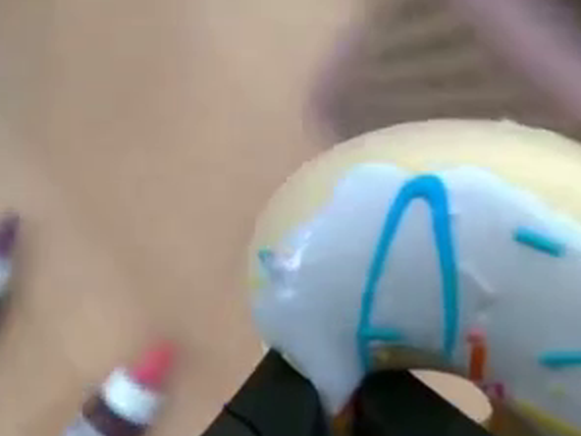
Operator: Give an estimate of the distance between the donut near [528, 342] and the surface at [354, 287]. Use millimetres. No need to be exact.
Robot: 23 millimetres
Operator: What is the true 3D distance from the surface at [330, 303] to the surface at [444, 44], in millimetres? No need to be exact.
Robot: 124 millimetres
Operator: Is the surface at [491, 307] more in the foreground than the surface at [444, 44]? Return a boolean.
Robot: True
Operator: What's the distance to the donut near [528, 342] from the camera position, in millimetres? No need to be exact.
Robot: 82 millimetres
